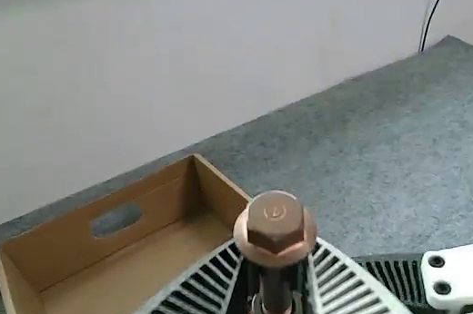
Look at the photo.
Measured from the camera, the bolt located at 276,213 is 4in away.
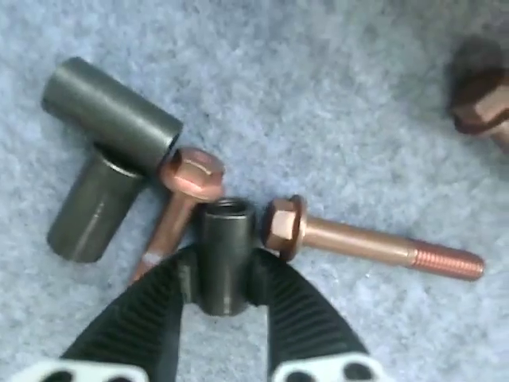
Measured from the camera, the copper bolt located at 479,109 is 4in away.
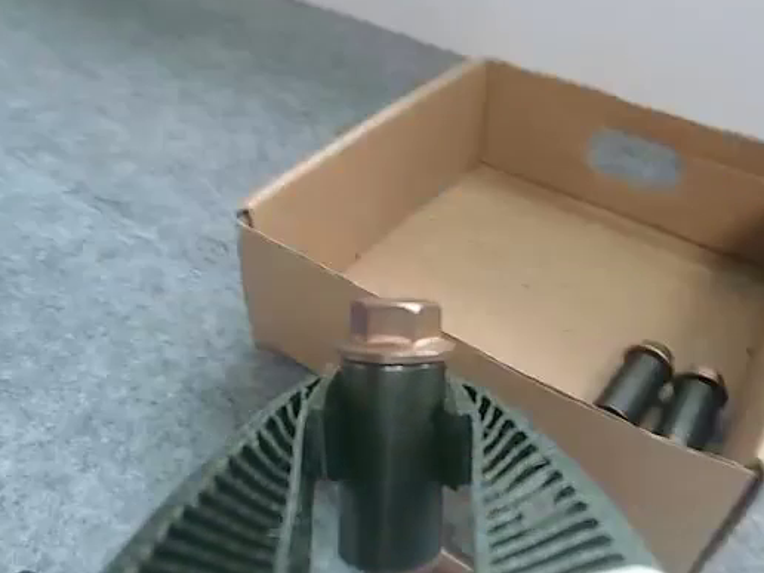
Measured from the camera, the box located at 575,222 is 14in away.
